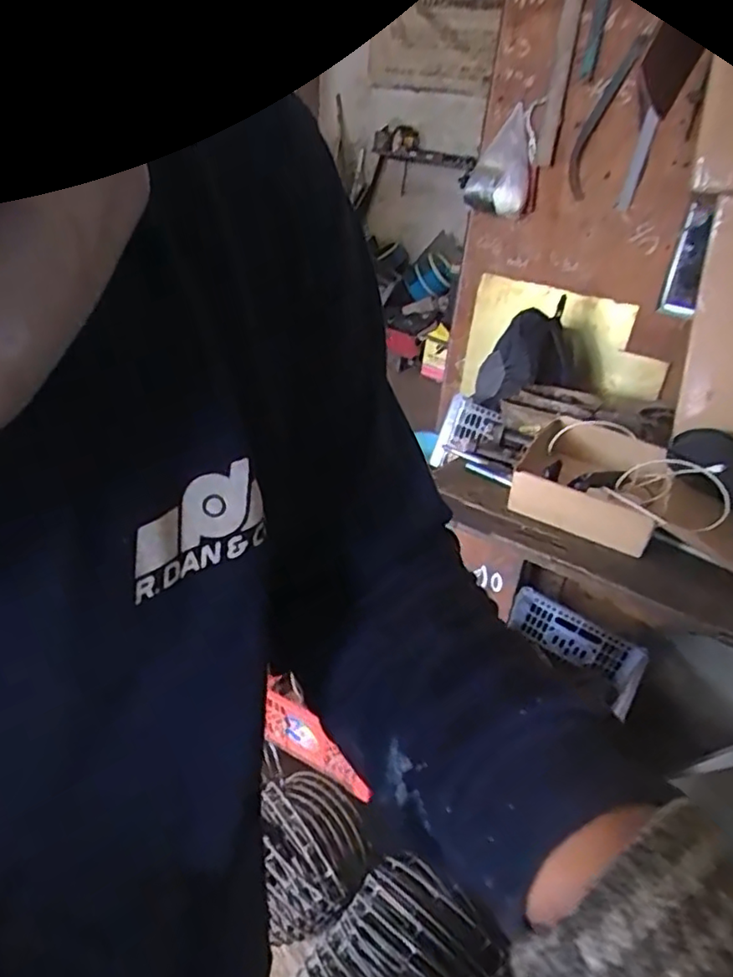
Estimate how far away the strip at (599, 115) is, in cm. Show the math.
Edges: (643, 33), (573, 198)
Real size ≈ 42.7 cm
Size in pixels = √((643 - 573)² + (198 - 33)²) = 179 px
Focal length ≈ 630 px
Depth = focal length × real size / size in pixels = 630 × 42.7 / 179 = 150.3 cm
